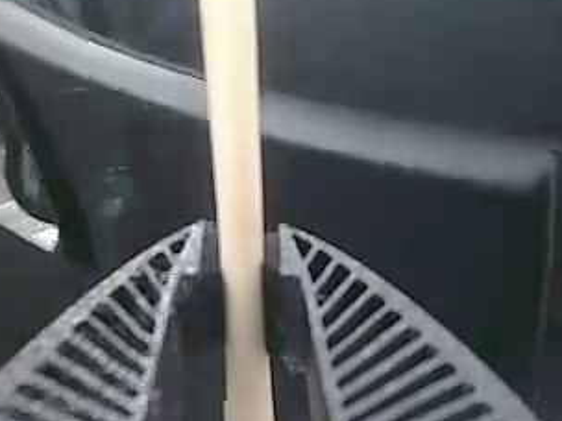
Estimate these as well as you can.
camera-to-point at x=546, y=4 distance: 17 in
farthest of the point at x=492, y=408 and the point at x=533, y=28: The point at x=533, y=28
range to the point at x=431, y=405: 4 in
